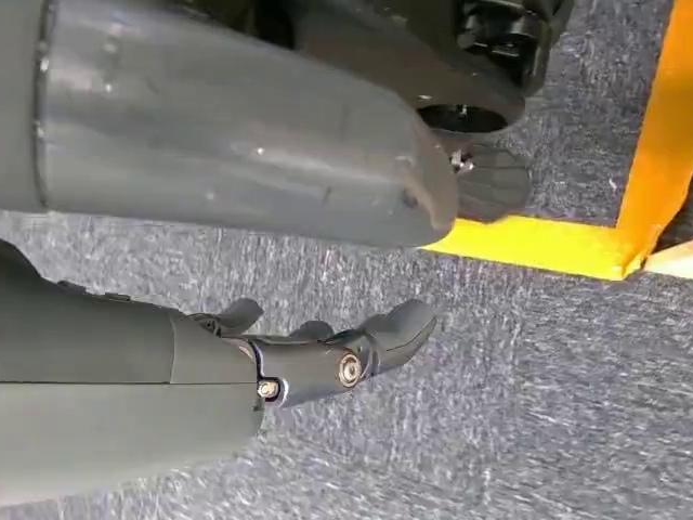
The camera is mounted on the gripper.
Q: Compared with the spot at 43,257, is the spot at 666,98 closer to the camera? Answer yes or no.
A: Yes
Q: The spot at 337,443 is how far from the camera? Give it in centimetres.
A: 68.7 cm
Q: Is the spot at 375,427 further back in the scene than the spot at 638,242? Answer yes or no.
A: Yes
Q: In this picture, how far from the camera is the spot at 495,384? Give it in centimetres.
A: 62.2 cm
Q: Quick one: depth of the spot at 389,293? Give it in centimetres.
A: 67.6 cm
Q: How far would I have to move to get from the spot at 43,257 to the spot at 638,242 in a straight line? Give it in centimetres.
A: 102.3 cm
